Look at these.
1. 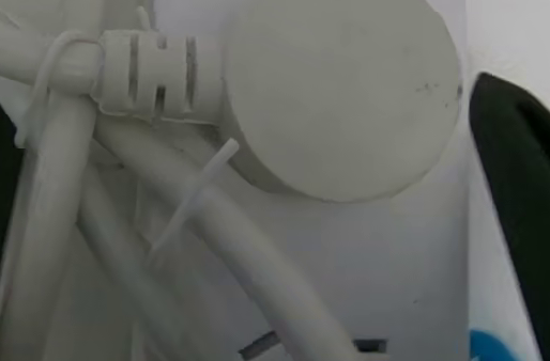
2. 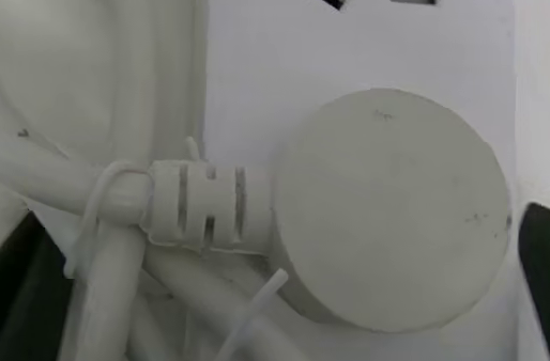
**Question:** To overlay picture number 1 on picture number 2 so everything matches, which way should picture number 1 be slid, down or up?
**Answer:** down

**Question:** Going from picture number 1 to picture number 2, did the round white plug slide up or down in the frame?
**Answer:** down

